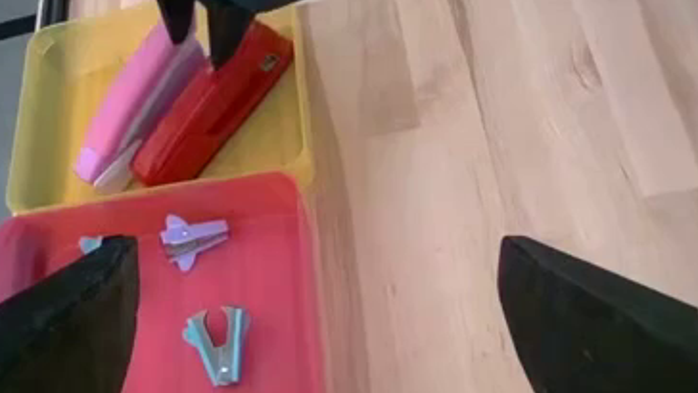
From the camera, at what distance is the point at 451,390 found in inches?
17.15

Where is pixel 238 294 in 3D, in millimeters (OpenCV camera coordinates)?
(-87, 76, 483)

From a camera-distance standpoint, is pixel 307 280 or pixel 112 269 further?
pixel 307 280

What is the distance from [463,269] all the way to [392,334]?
6.9 cm

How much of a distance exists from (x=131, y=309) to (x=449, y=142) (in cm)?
42.2

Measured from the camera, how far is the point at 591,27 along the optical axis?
515mm

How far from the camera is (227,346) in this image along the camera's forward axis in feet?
1.485

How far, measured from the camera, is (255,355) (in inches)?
18.24

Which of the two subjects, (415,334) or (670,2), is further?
(670,2)

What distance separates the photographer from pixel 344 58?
1.789 ft

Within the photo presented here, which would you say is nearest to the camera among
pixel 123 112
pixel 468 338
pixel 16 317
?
pixel 16 317

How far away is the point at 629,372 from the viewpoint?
0.262 feet

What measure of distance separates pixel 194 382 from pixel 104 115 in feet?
0.743

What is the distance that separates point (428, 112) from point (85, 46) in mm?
328

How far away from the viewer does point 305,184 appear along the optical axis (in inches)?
19.61

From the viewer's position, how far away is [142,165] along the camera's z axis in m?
0.488

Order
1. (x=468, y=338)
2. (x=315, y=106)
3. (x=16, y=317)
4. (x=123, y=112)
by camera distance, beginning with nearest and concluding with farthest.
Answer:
(x=16, y=317) < (x=468, y=338) < (x=123, y=112) < (x=315, y=106)

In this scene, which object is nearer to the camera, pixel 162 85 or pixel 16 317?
pixel 16 317

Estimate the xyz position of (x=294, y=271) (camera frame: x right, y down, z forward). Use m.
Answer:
(-0.044, 0.058, 0.483)

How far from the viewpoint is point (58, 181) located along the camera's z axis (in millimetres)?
530

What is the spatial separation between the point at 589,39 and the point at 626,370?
1.580 feet

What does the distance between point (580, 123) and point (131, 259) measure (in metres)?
0.447

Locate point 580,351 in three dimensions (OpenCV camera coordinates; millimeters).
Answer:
(30, 21, 89)
